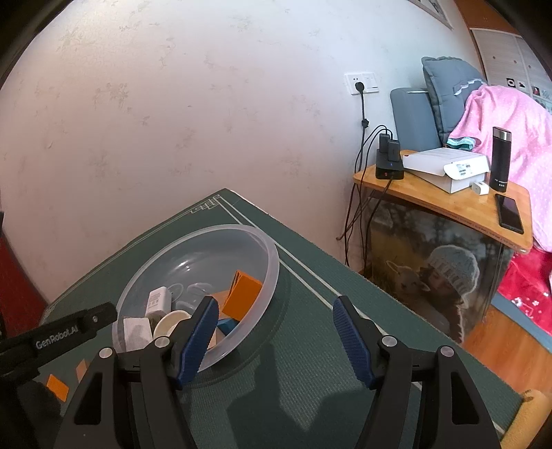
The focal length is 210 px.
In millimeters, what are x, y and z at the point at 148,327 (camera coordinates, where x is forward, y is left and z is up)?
(181, 136, -89)

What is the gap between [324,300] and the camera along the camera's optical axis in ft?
0.62

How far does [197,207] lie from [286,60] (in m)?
0.52

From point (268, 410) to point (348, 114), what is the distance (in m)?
0.81

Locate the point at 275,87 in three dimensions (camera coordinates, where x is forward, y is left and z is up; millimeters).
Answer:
(496, 5, 450)

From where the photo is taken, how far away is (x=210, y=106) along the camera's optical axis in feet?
1.49

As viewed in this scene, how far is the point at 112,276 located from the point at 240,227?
338 mm

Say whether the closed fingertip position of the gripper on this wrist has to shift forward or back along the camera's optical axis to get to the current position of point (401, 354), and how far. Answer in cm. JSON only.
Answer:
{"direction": "back", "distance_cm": 6.7}

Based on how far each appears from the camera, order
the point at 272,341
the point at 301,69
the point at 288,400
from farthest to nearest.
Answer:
1. the point at 301,69
2. the point at 272,341
3. the point at 288,400

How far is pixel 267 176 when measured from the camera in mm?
602

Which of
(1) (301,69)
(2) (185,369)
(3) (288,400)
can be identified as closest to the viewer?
(2) (185,369)

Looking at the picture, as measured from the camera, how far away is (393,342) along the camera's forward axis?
70 mm

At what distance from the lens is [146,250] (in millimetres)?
403

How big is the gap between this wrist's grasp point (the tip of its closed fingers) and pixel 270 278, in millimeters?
57

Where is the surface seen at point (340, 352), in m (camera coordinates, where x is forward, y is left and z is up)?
(0.146, -0.049, -0.085)

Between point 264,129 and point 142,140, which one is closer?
point 142,140

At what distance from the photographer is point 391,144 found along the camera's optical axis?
0.54 metres

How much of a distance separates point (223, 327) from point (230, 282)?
8.3 centimetres

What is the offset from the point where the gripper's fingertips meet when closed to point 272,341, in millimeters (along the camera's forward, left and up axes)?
(42, 6, -50)

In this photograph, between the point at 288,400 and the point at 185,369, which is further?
the point at 288,400

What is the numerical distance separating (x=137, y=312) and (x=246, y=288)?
0.17 m

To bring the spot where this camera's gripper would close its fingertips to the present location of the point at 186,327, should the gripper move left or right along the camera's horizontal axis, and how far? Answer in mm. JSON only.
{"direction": "left", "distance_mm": 41}

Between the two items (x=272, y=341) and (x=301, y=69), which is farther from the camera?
(x=301, y=69)

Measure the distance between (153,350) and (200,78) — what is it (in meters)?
0.60

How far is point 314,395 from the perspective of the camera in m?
0.12

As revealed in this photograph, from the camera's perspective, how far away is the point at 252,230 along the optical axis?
26.4 centimetres

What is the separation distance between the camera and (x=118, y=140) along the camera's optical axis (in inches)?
15.11
